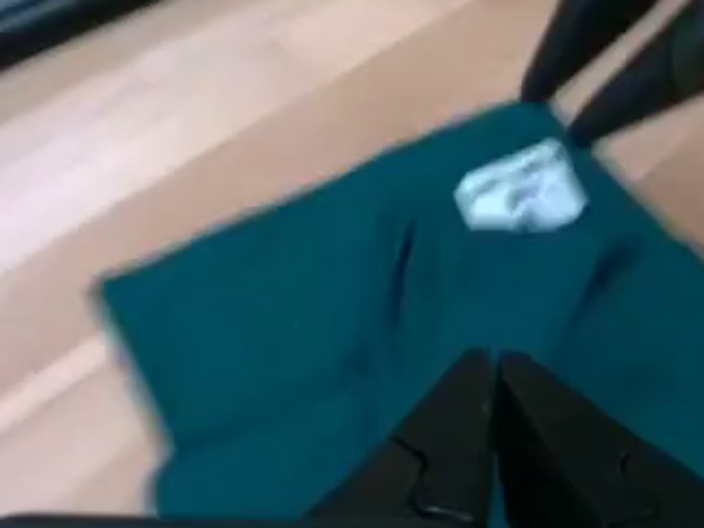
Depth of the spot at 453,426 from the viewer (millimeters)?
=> ~77 mm
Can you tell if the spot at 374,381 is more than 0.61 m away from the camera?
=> No
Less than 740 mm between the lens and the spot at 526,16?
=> Yes
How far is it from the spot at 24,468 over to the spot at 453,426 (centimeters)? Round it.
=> ~22 cm
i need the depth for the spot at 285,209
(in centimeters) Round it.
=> ~31 cm
